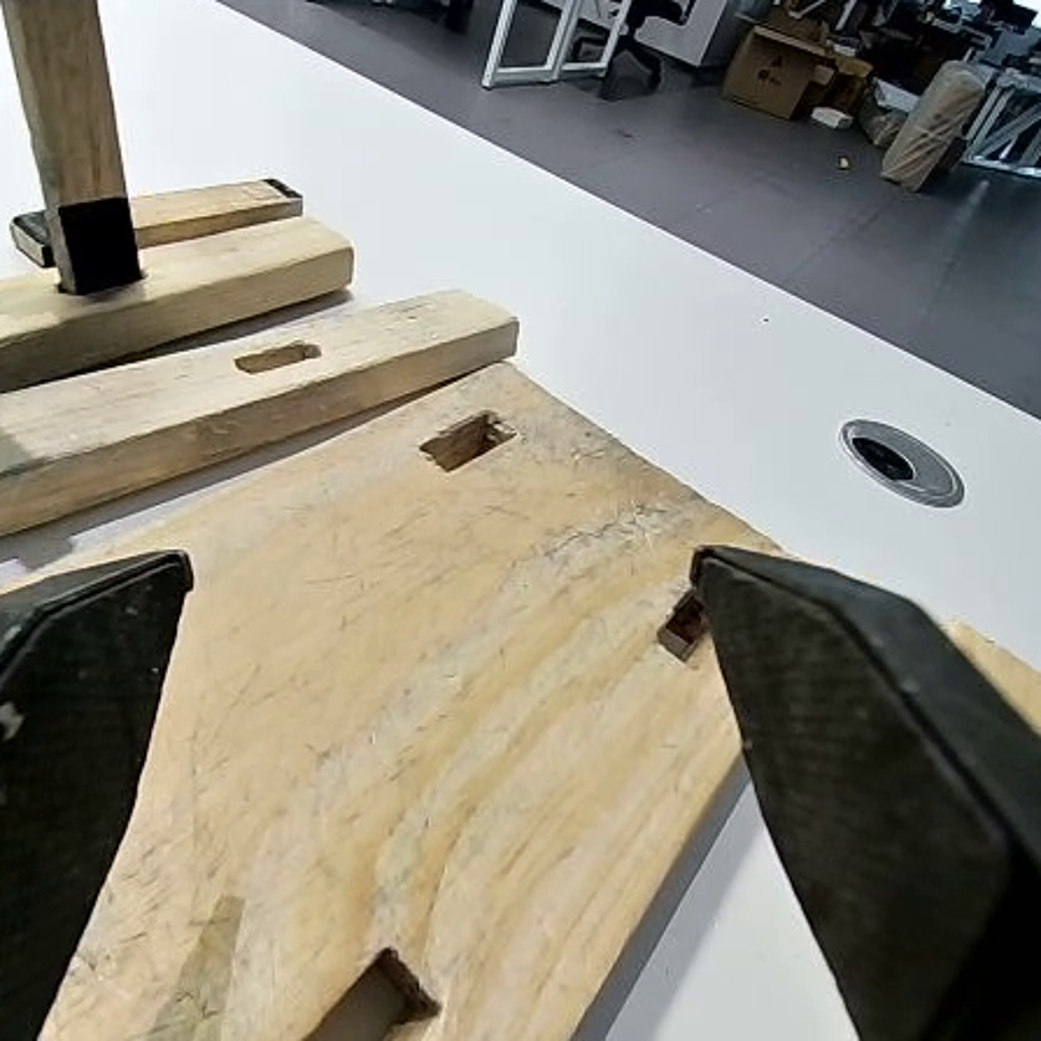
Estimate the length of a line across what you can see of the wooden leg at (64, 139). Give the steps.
True size ~ 2.3 cm
Endpoints: (33, 146), (115, 130)
Size in the image = sqrt((115 - 33)**2 + (146 - 130)**2) = 84 px
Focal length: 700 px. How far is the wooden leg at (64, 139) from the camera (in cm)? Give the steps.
Depth = focal length * true size / size in the image = 700 * 2.3 / 84 = 19.2 cm
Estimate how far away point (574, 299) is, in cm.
36.6
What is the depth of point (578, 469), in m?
0.222
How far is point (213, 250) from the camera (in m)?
0.272
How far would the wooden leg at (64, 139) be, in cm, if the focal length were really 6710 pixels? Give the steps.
Depth = focal length * true size / size in the image = 6710 * 2.3 / 84 = 183.7 cm
